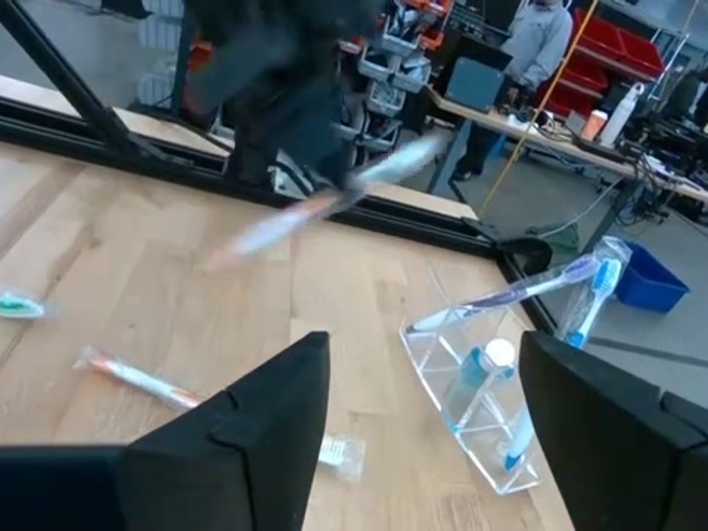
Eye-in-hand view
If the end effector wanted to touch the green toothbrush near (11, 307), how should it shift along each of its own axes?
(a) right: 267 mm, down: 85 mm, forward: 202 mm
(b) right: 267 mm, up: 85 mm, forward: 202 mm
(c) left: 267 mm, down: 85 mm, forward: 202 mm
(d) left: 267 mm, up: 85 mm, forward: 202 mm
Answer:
c
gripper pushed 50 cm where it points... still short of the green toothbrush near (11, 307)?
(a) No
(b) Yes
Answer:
a
